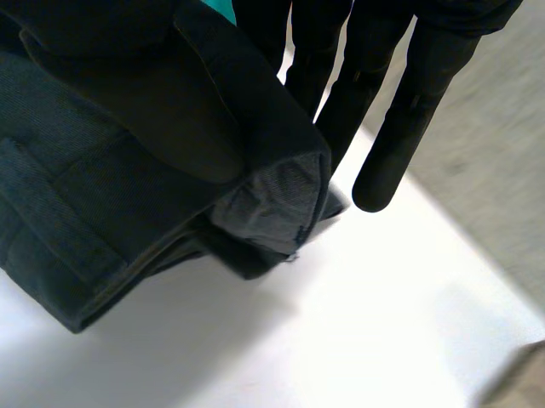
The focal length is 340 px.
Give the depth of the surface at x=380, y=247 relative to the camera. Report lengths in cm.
36.1 centimetres
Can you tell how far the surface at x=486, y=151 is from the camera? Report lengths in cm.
56.9 centimetres
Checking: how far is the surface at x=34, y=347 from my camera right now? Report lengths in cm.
13.3 centimetres
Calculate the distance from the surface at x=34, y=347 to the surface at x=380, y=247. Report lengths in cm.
31.2 centimetres
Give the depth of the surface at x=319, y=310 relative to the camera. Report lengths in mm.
243 millimetres
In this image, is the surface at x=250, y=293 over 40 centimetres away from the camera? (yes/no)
No
